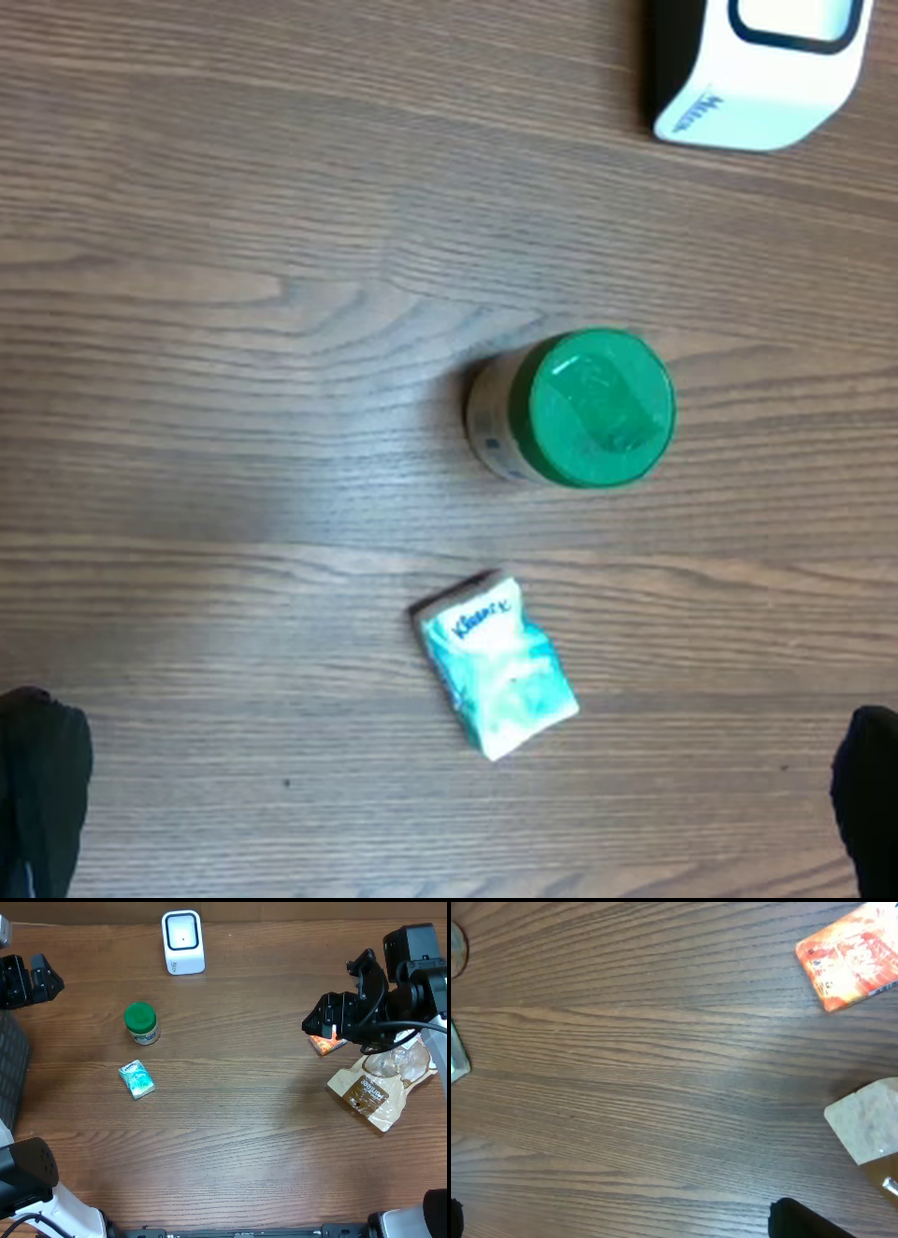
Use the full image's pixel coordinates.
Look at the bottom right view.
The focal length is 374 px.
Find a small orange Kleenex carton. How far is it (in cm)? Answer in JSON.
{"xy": [876, 944], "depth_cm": 23.1}
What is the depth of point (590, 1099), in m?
0.383
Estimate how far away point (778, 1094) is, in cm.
30.0
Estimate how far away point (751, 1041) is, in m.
0.302
